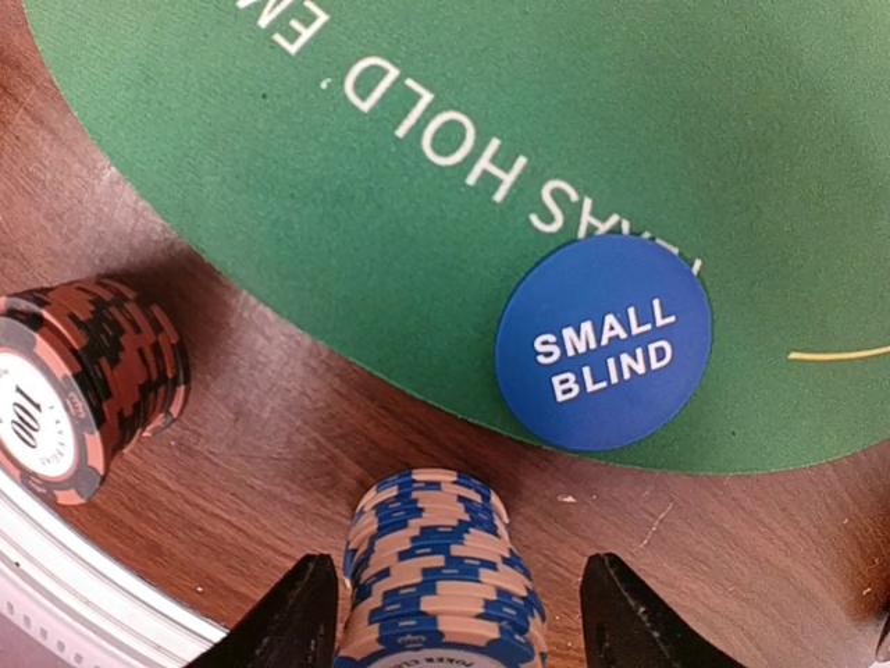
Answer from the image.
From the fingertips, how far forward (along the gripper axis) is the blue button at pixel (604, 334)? 2.2 centimetres or so.
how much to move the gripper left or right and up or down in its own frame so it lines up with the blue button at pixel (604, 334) It's 2.9 centimetres right and 4.9 centimetres up.
